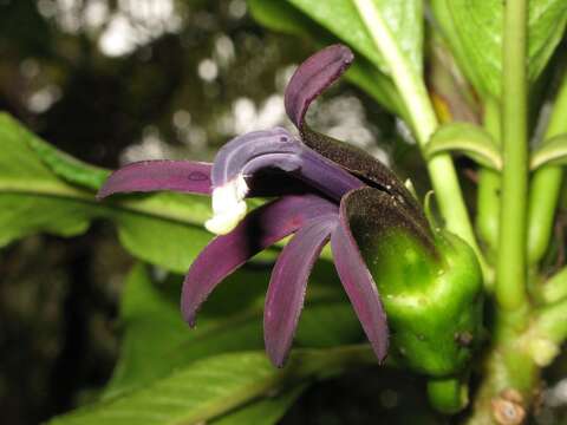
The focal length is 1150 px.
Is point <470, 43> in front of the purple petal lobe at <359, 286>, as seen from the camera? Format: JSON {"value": false}
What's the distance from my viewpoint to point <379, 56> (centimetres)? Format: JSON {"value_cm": 24.3}
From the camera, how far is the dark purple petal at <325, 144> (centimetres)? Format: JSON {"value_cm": 17.5}
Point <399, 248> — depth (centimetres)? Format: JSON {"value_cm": 18.6}
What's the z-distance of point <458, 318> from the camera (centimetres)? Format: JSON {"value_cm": 19.4}
